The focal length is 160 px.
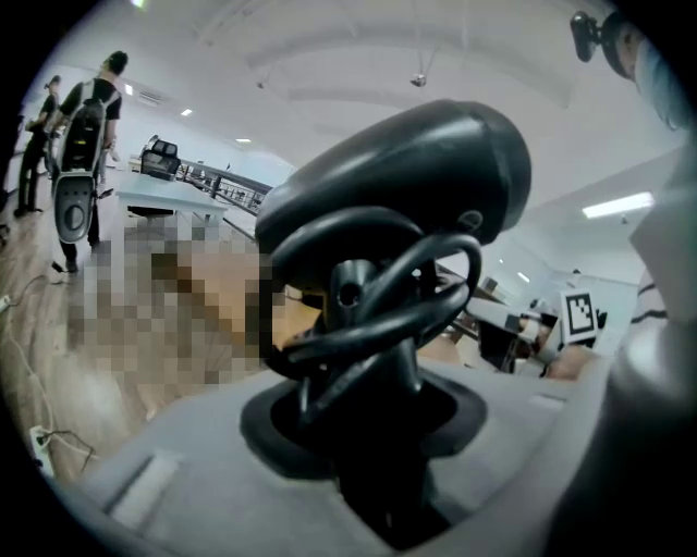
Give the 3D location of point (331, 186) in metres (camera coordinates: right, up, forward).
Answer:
(-0.012, 0.047, 0.079)

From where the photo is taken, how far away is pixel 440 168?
0.065 m

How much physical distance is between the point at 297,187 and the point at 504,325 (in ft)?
0.851

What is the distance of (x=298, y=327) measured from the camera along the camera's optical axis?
16.01 inches

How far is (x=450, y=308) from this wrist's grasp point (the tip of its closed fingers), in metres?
0.065

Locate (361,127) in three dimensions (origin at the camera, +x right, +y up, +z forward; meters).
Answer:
(0.181, 3.936, 3.445)

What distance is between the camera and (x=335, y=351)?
0.070 m

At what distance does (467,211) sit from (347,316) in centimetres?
8.9

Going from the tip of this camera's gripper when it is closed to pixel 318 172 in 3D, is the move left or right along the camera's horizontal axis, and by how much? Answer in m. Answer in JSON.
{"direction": "left", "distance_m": 0.028}

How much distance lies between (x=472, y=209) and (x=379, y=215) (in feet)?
0.189

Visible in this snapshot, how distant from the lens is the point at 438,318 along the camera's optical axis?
0.245ft

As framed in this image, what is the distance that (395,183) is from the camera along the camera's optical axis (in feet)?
0.238

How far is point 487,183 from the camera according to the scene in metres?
0.065

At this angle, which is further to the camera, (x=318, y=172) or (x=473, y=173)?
(x=318, y=172)

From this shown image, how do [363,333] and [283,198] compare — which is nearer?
[363,333]

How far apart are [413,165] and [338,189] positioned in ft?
0.127

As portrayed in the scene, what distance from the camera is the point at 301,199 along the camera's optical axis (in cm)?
8.4

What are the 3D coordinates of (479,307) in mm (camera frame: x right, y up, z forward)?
(164, -40, 182)

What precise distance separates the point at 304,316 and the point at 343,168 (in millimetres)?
448

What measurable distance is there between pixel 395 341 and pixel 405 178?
7.7 centimetres

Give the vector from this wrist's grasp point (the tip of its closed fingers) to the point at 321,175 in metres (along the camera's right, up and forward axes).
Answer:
(-0.026, 0.110, -0.028)

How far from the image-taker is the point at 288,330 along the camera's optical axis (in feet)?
1.233

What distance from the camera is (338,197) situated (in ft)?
0.263

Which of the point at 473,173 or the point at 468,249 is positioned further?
the point at 468,249
